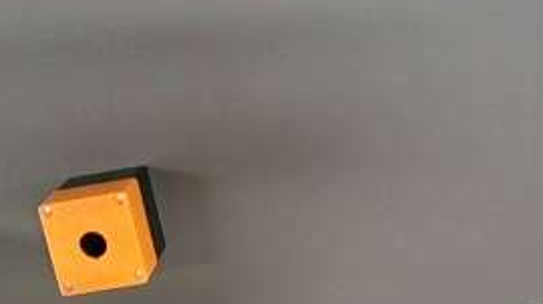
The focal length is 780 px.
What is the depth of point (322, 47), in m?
0.65
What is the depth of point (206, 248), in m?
0.68
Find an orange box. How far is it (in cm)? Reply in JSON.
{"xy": [99, 220], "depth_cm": 60.9}
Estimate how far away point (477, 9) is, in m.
0.64
